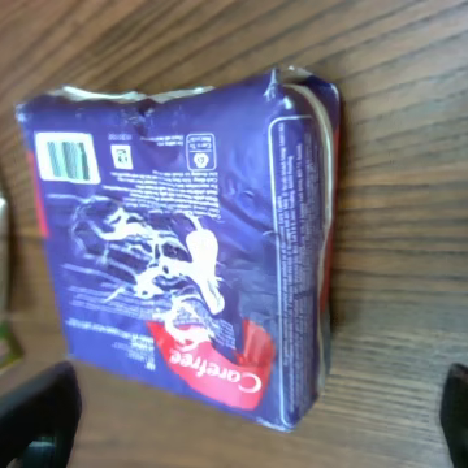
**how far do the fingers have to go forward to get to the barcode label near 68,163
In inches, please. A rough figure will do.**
4

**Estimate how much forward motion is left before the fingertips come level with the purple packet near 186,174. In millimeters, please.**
66

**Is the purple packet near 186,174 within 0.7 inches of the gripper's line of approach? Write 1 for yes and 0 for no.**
0

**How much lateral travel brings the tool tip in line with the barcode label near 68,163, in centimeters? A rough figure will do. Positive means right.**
-8

